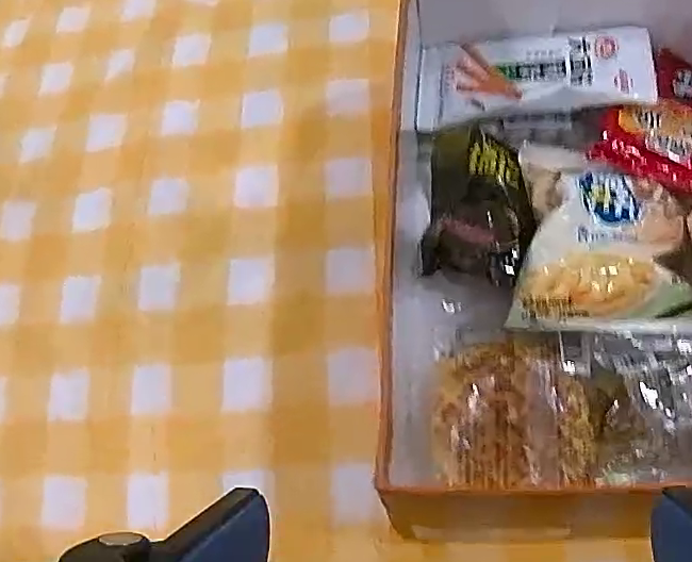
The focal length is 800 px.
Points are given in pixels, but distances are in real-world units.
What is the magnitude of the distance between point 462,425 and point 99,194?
10.84 inches

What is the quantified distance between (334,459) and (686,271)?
7.73 inches

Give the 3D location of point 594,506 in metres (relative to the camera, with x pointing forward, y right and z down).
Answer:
(0.280, 0.092, 0.085)

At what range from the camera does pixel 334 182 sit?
460 millimetres

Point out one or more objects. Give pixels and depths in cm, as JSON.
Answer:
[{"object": "orange box", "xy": [572, 511], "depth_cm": 28.6}, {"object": "white carrot pack", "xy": [537, 77], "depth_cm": 42.5}, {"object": "dark pack", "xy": [473, 210], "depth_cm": 40.6}, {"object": "chips bag", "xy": [606, 252], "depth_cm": 36.9}, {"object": "yellow checked table", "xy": [201, 114], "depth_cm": 50.1}]

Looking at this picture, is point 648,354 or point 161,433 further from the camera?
point 161,433

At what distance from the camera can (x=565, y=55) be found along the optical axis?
0.425m

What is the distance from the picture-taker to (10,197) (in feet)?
1.631

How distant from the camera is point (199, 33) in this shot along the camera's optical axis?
1.762 ft

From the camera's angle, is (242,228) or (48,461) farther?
(242,228)

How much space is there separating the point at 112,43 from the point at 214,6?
0.080m

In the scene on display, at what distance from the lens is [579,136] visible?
409 millimetres

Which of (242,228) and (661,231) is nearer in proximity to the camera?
(661,231)

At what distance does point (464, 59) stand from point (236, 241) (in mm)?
168

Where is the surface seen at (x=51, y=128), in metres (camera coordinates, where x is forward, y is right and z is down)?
(0.520, -0.207, -0.106)

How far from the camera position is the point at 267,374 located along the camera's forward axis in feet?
1.348

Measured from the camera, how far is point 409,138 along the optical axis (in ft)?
1.301

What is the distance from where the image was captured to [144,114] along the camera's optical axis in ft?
1.671
